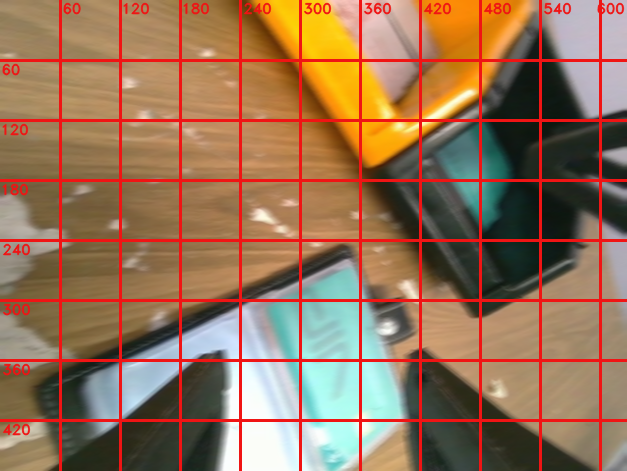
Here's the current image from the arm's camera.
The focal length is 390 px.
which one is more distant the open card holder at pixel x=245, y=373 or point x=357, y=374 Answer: point x=357, y=374
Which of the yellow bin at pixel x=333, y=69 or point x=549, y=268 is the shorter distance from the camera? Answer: yellow bin at pixel x=333, y=69
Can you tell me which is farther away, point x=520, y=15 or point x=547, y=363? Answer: point x=547, y=363
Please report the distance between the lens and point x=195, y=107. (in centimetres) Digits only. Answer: 18
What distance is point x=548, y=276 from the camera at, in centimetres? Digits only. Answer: 23
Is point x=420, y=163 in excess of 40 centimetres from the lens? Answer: no
